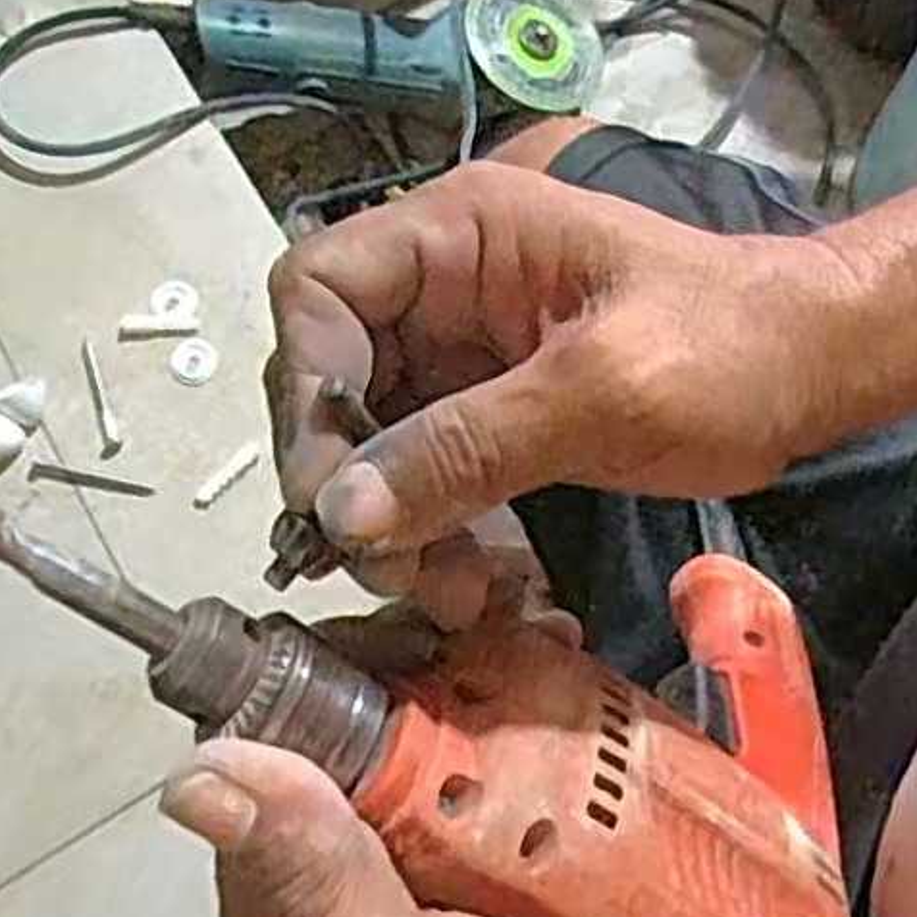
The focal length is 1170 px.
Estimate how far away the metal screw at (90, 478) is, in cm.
63.8
